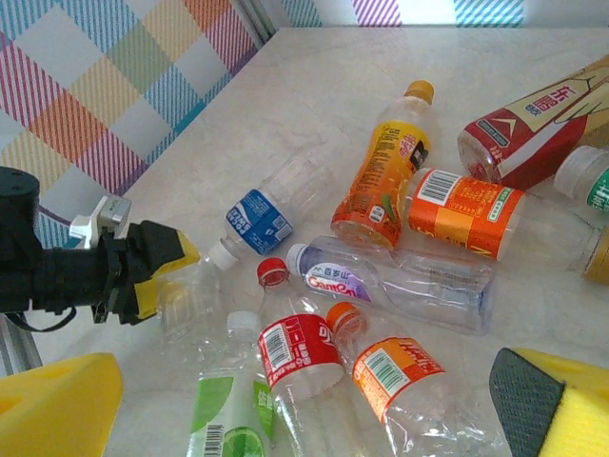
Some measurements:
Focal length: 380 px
nearest fingertip candidate the orange-label bottle @ (400,371) vs the red-label bottle @ (290,352) ... orange-label bottle
fingers to the purple-label bottle @ (381,286) forward along the gripper's pointing direction (inches) ... 7.0
gripper lateral delta to the purple-label bottle @ (381,286) (inches) ... 2.4 right
required lateral move for the tall orange juice bottle @ (386,180) ... right
forward fingertip travel left to the tall orange juice bottle @ (386,180) (inches) ... 10.2
